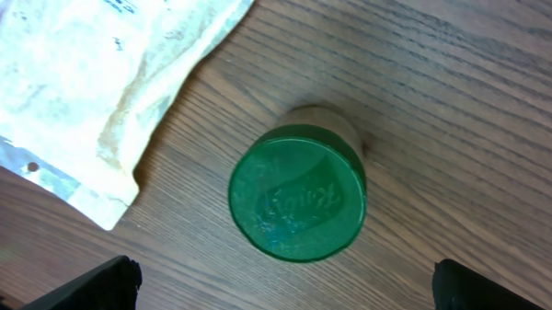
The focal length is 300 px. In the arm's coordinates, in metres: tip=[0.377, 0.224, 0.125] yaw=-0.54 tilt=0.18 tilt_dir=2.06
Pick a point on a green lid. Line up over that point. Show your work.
Green lid: at (297, 185)
Going straight down, the gripper lands at: (307, 207)
Offset right in the picture ≈ -0.005 m
Offset up in the picture ≈ 0.011 m
Picture right, in the arm's axes = (cos(yaw), sin(yaw)) = (cos(-0.54), sin(-0.54)) = (0.858, -0.514)
Picture up, in the arm's axes = (-sin(yaw), cos(yaw)) = (0.514, 0.858)
Move = offset right · picture right + offset up · picture up = -0.005 · (0.858, -0.514) + 0.011 · (0.514, 0.858) = (0.001, 0.012) m
New position = tip + move = (0.377, 0.224) + (0.001, 0.012) = (0.378, 0.236) m
Distance to move = √(0.001² + 0.012²) = 0.012 m
Lined up before the move (within 0.02 m)? 0.012 < 0.02, so yes
